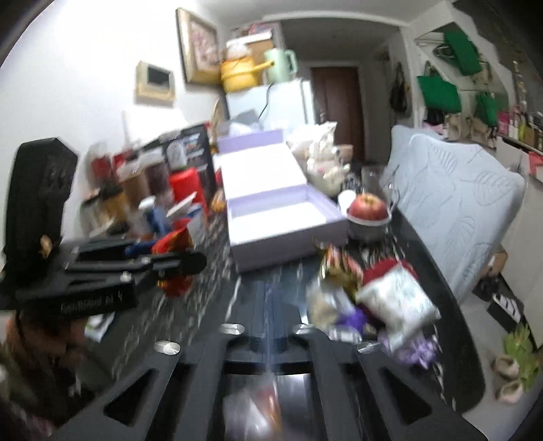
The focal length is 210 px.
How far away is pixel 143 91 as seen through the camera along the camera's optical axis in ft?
1.649

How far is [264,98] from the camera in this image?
40.88 inches

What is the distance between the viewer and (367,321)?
226 mm

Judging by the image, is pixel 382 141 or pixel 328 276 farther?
pixel 382 141

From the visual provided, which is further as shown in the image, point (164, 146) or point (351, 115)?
point (351, 115)

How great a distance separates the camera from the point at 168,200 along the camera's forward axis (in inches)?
17.72

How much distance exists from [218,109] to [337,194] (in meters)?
0.640

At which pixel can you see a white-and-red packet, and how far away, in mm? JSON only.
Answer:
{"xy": [399, 299], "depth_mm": 185}

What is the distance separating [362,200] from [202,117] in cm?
96.9

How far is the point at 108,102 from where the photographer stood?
0.397m

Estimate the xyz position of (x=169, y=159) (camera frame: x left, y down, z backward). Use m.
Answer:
(0.243, -0.180, -0.459)

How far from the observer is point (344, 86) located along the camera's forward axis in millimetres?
2953

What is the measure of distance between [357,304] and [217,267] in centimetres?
25.9

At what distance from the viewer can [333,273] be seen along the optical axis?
244mm

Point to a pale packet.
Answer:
(253, 412)

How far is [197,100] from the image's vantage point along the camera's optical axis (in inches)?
35.02

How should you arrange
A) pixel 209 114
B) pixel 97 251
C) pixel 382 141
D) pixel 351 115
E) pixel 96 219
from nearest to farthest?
pixel 97 251 → pixel 96 219 → pixel 209 114 → pixel 382 141 → pixel 351 115

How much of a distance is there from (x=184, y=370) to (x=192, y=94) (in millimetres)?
1129

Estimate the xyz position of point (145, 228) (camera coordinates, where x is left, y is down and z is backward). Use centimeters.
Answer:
(26.7, -0.8, -40.3)
